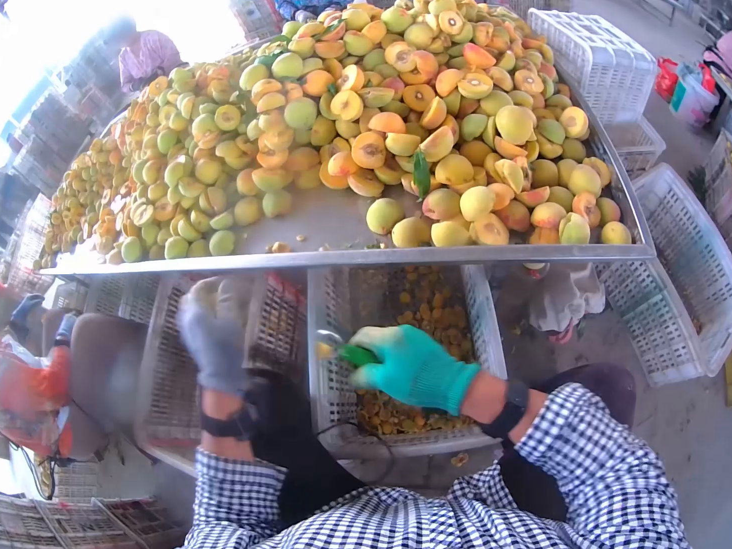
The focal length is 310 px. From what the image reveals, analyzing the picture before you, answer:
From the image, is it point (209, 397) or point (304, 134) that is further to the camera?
point (304, 134)

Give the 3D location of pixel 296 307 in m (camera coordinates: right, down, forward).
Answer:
(-0.189, 0.090, 0.819)

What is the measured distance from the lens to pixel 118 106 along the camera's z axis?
2517 mm

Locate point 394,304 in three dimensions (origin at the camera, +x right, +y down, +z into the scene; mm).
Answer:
(81, 84, 867)

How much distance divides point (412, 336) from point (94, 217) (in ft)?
3.955

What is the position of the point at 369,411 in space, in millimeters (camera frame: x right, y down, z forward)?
(10, 353, 741)

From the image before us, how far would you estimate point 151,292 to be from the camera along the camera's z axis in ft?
3.011

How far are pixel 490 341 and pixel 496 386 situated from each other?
0.284 m

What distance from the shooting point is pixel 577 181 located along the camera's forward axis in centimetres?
41.3

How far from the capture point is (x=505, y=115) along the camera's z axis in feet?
1.333

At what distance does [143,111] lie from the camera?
27.04 inches

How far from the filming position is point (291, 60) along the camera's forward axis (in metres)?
0.492

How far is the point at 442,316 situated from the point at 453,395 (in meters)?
0.554

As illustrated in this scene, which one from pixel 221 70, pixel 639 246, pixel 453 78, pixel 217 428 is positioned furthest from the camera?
pixel 221 70

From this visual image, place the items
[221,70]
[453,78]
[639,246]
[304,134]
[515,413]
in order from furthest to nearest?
[221,70], [304,134], [453,78], [639,246], [515,413]

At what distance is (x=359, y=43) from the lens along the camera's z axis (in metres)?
0.499

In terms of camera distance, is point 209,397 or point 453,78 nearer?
point 209,397

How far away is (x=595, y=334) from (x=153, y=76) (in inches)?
93.29

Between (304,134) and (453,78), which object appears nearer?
(453,78)

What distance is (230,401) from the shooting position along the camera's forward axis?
0.957 ft

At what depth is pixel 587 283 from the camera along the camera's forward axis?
576 mm

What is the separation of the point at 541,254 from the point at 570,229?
7.2cm

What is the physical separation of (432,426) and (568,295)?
450 mm
